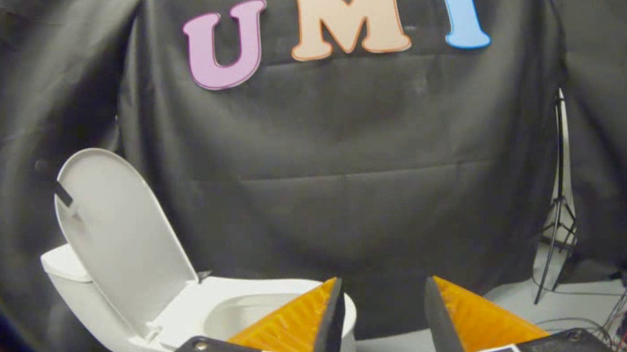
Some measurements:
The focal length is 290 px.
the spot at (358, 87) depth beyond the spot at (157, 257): 11cm
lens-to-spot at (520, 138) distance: 69cm
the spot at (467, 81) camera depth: 69cm
